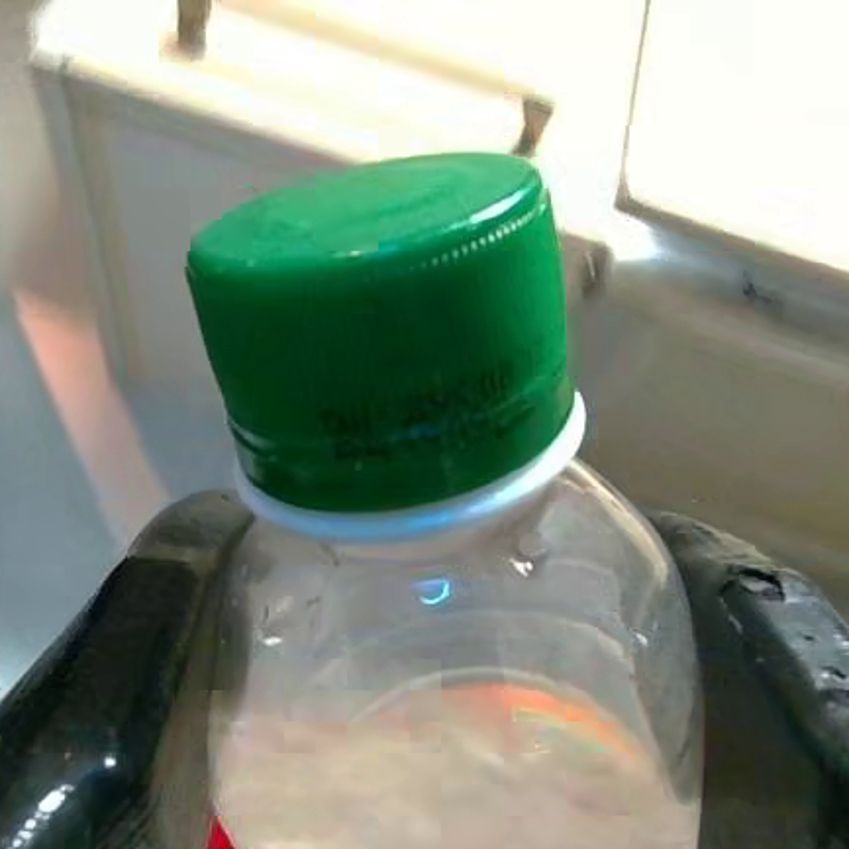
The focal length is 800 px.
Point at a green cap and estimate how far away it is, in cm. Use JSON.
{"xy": [383, 326], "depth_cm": 5.8}
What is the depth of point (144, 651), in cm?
6.3
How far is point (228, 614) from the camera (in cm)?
7.7
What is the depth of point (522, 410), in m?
0.063
